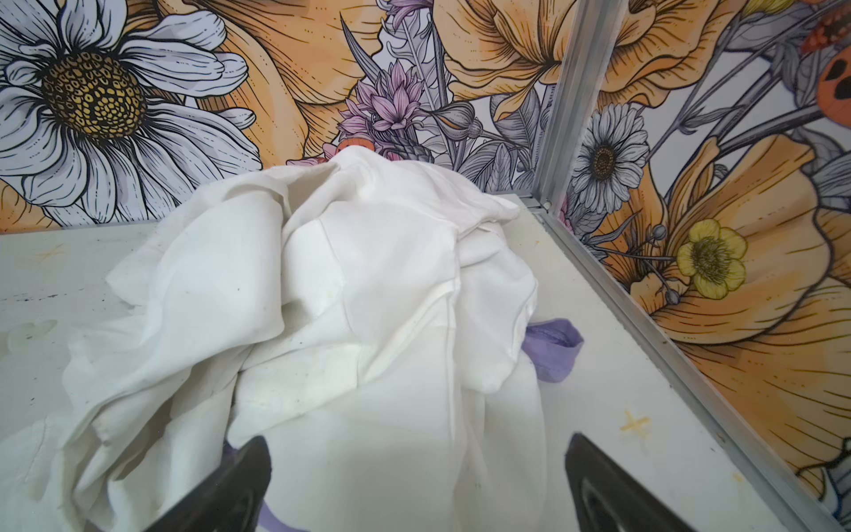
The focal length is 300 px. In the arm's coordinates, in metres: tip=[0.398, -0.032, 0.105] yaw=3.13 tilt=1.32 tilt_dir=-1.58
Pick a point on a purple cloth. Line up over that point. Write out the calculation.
Purple cloth: at (554, 340)
Going straight down, the gripper lands at: (415, 496)
Gap right in the picture ≈ 0.087 m
Gap up in the picture ≈ 0.080 m
Picture right, in the arm's axes = (cos(yaw), sin(yaw)) = (cos(3.13), sin(3.13)) = (-1.000, 0.012)
Picture up, in the arm's axes = (-sin(yaw), cos(yaw)) = (-0.012, -1.000)
Move = gap right × picture right + gap up × picture up = 0.087 × (-1.000, 0.012) + 0.080 × (-0.012, -1.000) = (-0.088, -0.079) m
Target = tip + move = (0.398, -0.032) + (-0.088, -0.079) = (0.310, -0.111) m
Distance to move = √((-0.088)² + (-0.079)²) = 0.118 m
Lined up to begin with (within 0.02 m)? 0.118 ≥ 0.02, so no
